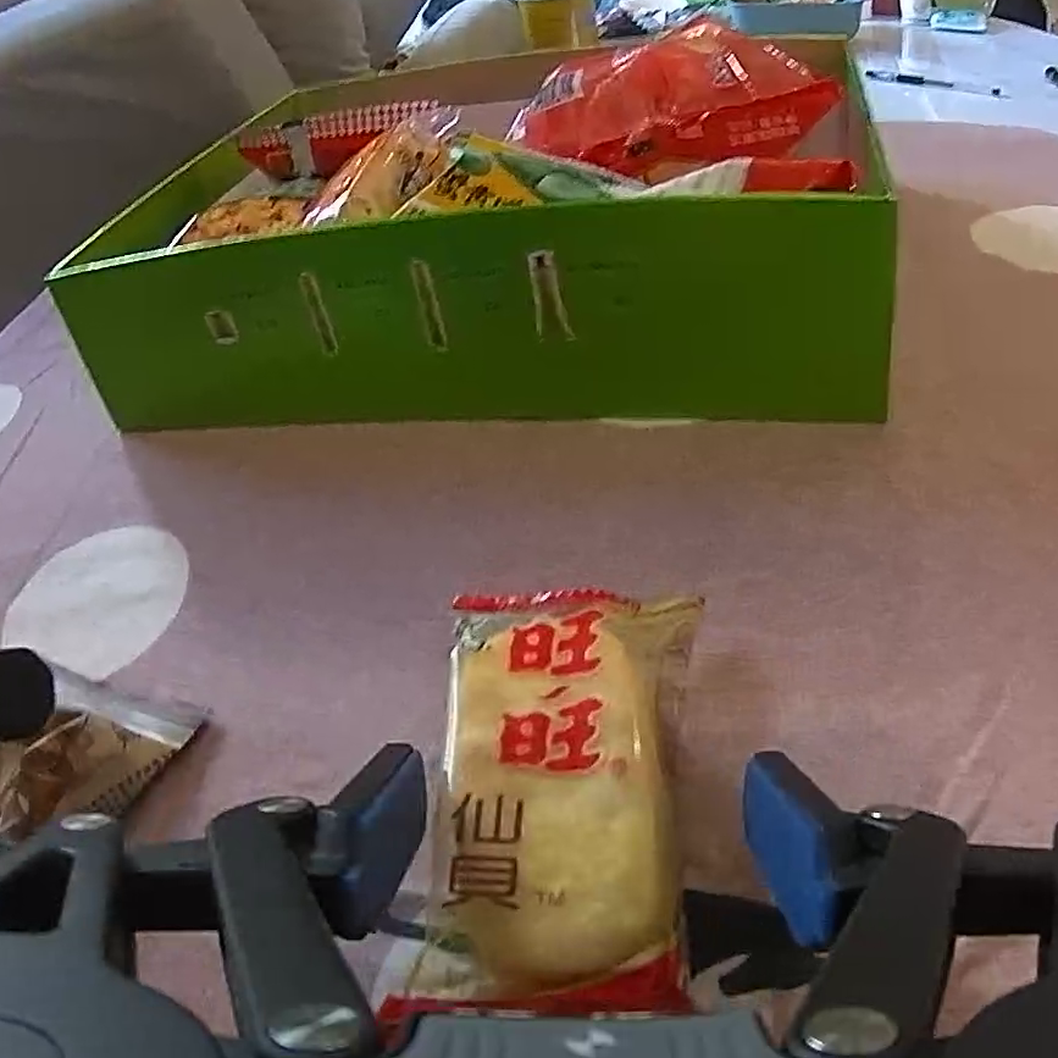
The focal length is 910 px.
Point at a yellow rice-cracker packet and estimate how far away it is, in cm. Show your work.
Location: (563, 788)
Endpoints: (440, 790), (674, 806)
Apparent size = sqrt((674 - 440)^2 + (806 - 790)^2) = 235 px
Actual size ≈ 3.4 cm
Distance = focal length * actual size / apparent size = 910 * 3.4 / 235 = 13.2 cm
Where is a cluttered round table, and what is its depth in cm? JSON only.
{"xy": [978, 68], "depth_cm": 82.5}
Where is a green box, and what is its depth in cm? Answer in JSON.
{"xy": [477, 337], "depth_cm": 25.3}
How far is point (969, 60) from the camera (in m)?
0.856
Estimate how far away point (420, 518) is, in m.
0.247
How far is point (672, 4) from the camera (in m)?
1.050
